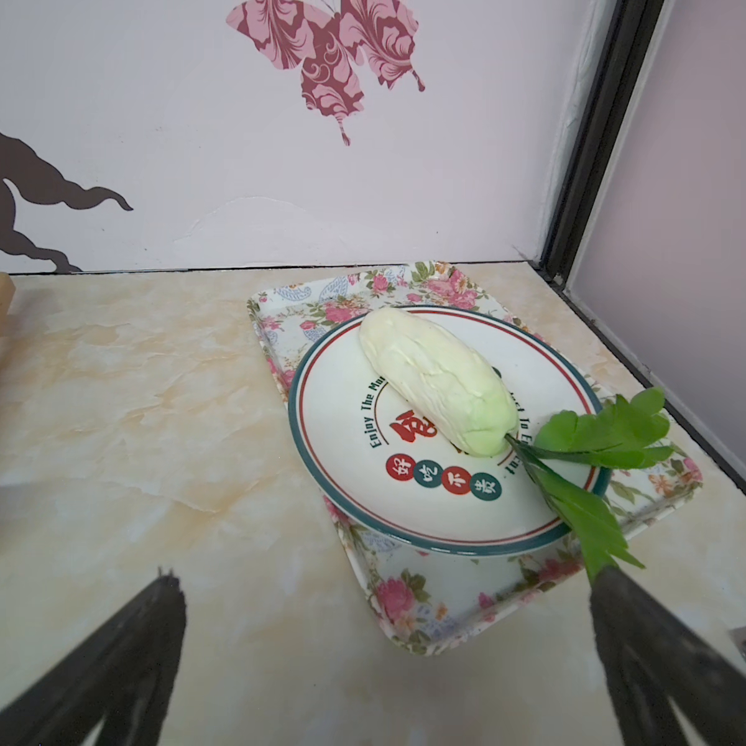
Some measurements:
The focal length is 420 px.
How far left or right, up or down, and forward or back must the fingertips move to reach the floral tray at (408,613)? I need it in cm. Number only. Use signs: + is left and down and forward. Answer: -0.8, 10.0, 6.4
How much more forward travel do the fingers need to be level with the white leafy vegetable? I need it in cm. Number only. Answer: 17.2
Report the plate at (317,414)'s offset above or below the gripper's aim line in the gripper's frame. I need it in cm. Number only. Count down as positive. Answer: 6.2
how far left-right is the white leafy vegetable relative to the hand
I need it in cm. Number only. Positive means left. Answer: -2.2
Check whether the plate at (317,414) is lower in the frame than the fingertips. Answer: no
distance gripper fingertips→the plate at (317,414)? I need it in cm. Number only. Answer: 18.1
